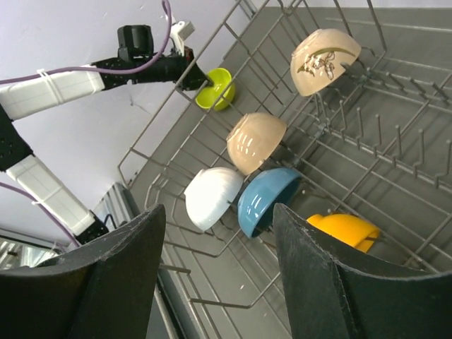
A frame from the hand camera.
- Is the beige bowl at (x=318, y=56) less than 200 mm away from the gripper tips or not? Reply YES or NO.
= NO
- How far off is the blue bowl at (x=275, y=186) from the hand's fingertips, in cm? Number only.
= 21.8
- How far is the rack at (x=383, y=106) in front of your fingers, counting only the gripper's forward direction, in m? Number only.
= 0.285
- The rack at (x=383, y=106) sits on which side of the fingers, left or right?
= right
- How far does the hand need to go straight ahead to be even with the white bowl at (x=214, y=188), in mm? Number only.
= 184
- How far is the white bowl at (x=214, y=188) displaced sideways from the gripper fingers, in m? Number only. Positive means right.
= -0.014
